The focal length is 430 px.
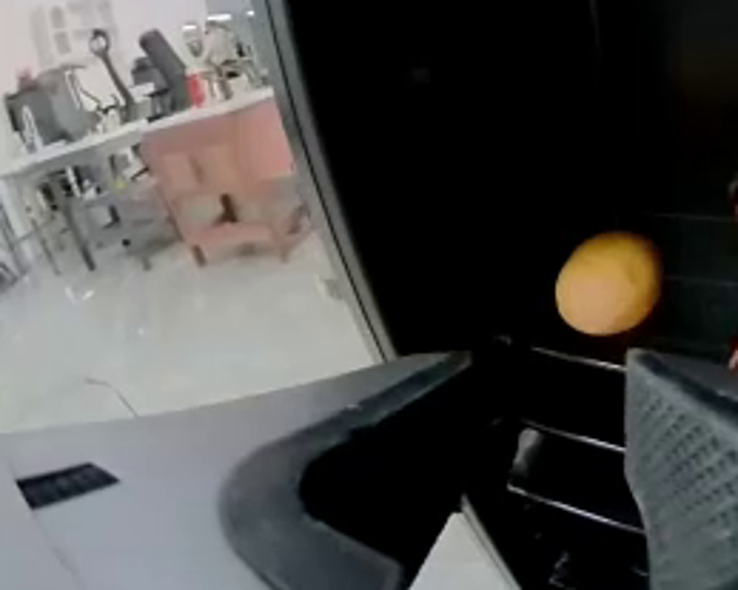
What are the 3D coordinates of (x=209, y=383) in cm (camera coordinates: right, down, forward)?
(-62.8, 35.7, 185.5)

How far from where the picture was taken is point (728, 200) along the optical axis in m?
0.329

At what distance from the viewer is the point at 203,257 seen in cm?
269.2

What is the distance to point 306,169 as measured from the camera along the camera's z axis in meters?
0.240

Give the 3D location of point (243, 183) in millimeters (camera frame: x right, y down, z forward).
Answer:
(-631, -509, 2185)

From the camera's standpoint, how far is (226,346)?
78.74 inches

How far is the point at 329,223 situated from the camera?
0.251 m

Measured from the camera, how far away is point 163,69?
8.851 feet

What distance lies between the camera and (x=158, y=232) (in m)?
3.162

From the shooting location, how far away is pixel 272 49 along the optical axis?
8.06 inches

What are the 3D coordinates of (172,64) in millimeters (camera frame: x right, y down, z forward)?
(-1359, -1338, 2608)

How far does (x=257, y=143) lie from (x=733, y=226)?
216.5cm

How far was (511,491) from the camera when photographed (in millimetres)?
391
